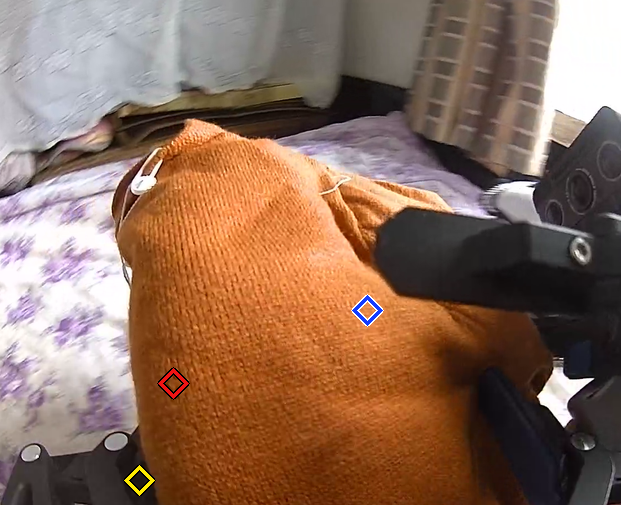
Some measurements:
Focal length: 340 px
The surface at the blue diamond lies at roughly 0.089 meters from the camera.
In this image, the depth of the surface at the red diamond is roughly 0.068 meters.
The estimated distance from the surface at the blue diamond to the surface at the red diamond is 0.052 meters.
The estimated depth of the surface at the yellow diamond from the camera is 0.068 meters.
